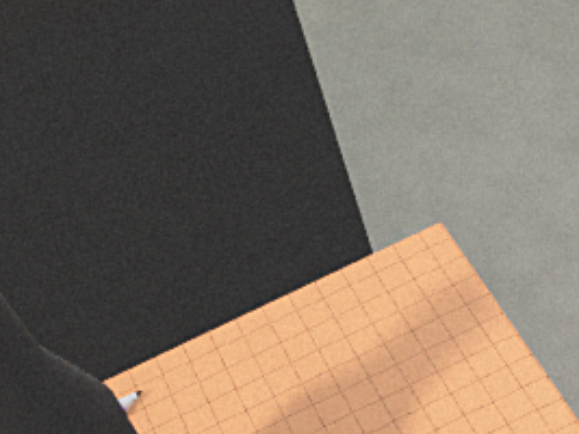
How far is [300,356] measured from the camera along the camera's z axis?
2.312ft

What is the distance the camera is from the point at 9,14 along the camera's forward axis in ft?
2.916

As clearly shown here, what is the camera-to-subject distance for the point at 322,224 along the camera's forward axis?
3.586ft

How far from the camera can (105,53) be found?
0.930 meters

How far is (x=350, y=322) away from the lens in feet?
2.336

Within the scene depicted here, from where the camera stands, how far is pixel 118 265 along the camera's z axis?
1.045 m
